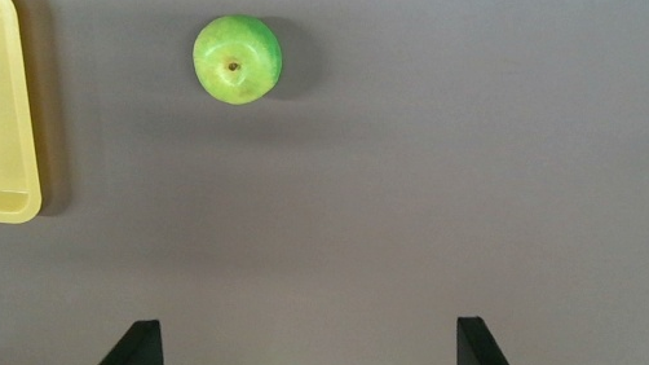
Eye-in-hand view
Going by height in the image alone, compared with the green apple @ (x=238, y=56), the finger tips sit lower.
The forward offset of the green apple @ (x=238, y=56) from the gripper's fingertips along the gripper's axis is 293 millimetres.
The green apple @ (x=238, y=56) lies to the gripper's left.
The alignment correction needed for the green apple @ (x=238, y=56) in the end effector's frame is 79 millimetres to the left and 106 millimetres up.
